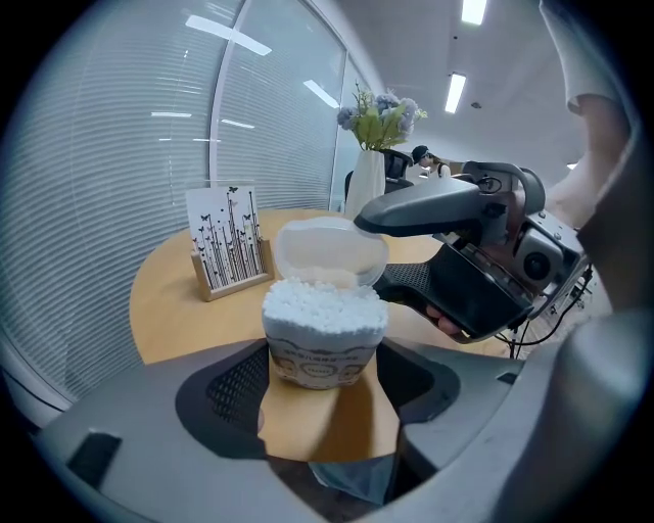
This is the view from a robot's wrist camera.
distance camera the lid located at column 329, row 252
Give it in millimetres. 86 millimetres
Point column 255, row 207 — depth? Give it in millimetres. 199 millimetres
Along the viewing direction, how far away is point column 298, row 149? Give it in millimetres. 921 millimetres
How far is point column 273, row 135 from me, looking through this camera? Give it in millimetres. 707 millimetres
